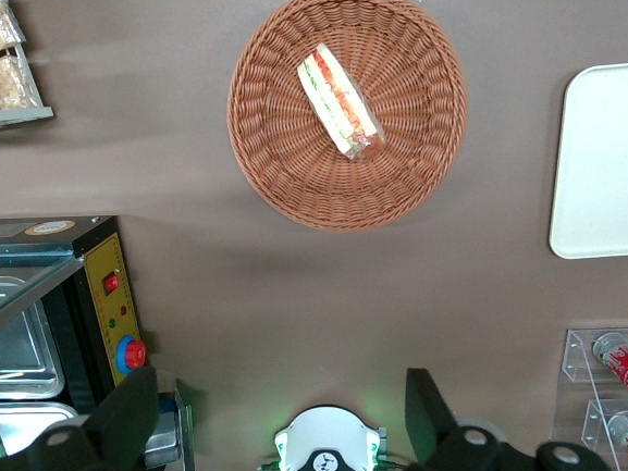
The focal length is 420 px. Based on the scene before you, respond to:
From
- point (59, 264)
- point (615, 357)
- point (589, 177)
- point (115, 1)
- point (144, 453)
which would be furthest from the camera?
point (144, 453)

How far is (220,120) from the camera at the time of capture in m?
0.579

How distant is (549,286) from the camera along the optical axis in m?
0.643

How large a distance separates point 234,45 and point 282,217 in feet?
0.784

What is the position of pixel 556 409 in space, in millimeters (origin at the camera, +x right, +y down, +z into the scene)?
(418, 300, 716)

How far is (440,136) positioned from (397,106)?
0.225ft

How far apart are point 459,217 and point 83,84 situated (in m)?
0.555

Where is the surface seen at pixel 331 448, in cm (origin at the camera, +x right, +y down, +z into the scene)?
(2.7, 33.3, 65.2)

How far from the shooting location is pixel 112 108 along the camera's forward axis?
1.905 ft

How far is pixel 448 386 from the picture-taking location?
28.07 inches

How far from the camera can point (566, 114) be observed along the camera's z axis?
0.554 meters

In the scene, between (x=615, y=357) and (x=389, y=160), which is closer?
(x=389, y=160)

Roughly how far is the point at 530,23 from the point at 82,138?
615mm

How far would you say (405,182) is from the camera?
568 millimetres

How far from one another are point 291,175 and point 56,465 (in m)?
0.511

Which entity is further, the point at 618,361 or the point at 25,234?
the point at 618,361

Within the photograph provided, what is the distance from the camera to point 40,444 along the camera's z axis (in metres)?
0.101

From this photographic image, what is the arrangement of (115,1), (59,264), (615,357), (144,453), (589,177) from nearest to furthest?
(59,264) < (115,1) < (589,177) < (615,357) < (144,453)

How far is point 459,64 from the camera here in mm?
490

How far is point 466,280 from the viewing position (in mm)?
646

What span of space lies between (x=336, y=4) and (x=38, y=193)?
1.642ft

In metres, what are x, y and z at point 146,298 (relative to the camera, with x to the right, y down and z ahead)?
(-0.270, 0.102, 0.679)

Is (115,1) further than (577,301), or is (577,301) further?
(577,301)
